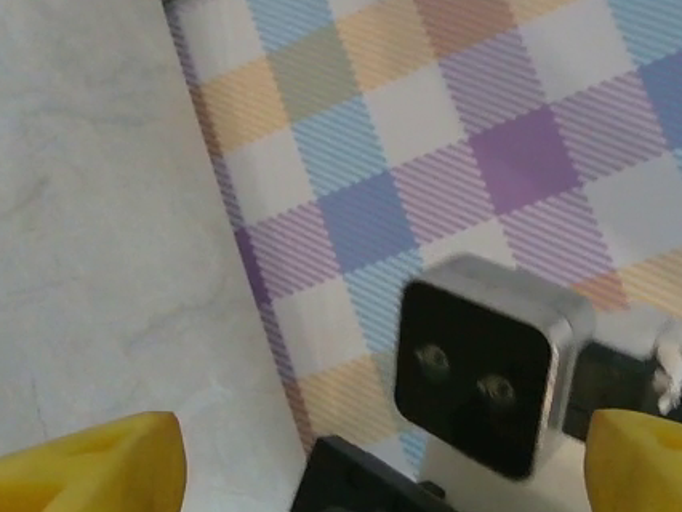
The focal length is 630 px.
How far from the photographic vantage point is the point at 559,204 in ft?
2.009

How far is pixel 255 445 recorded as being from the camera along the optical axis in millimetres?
552

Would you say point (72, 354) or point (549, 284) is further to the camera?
point (72, 354)

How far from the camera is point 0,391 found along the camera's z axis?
1.123 ft

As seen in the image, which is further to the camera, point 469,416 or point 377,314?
point 377,314

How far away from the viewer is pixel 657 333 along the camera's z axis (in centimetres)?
14.2

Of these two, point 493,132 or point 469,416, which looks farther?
point 493,132

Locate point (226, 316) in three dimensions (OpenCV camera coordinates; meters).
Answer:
(-0.103, 0.053, 0.581)

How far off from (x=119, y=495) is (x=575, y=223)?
0.595 metres

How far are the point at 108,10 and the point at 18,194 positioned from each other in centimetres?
25.2

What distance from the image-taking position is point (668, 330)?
144 millimetres

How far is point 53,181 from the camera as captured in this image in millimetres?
430

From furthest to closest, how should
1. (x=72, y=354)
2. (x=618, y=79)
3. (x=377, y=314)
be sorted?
(x=377, y=314), (x=618, y=79), (x=72, y=354)

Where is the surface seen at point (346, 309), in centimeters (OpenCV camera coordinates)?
(0.7, 5.7, 68.3)

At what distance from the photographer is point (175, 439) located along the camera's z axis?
94 mm

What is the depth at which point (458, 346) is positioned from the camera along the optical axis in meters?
0.147

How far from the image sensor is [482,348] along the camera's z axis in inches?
5.61

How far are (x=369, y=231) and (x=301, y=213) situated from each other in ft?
0.259

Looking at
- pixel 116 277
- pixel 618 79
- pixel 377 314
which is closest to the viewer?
pixel 116 277

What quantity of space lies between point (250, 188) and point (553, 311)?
60.1 cm

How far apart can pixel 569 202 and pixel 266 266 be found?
1.084ft

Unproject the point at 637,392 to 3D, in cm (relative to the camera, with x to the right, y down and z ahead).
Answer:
(6.3, 2.9, 13.2)

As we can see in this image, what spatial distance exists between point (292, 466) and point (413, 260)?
23.3 centimetres
